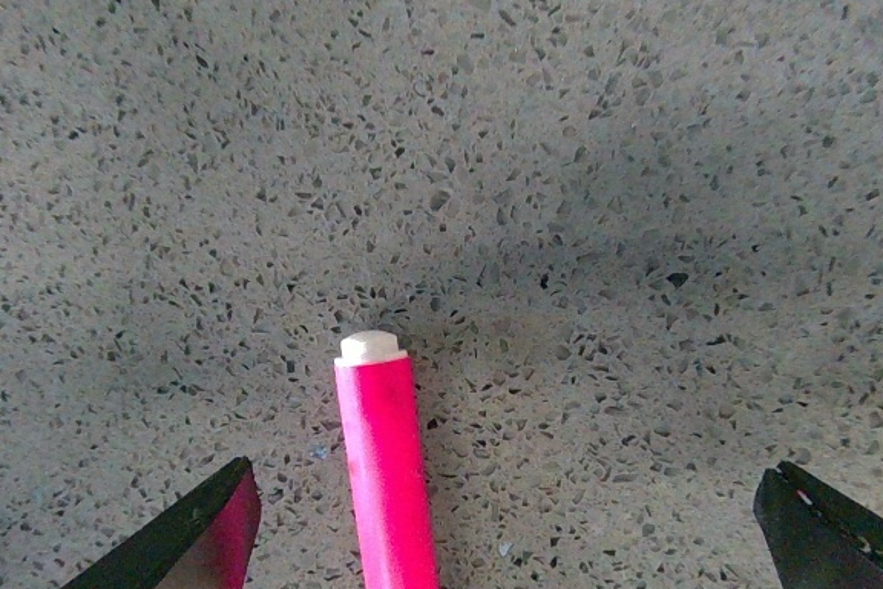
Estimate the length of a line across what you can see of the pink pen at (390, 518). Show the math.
Actual span ≈ 1.4 cm
Opposite edges: (358, 523), (428, 514)
Apparent span = √((428 - 358)² + (523 - 514)²) = 71 px
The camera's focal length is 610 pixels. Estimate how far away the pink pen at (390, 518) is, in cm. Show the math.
Depth = focal length × actual span / apparent span = 610 × 1.4 / 71 = 12.0 cm
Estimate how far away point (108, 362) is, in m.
0.137
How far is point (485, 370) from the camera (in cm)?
12.5
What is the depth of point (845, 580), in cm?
7.9
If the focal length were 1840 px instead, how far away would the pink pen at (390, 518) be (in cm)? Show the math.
Depth = focal length × actual span / apparent span = 1840 × 1.4 / 71 = 36.3 cm
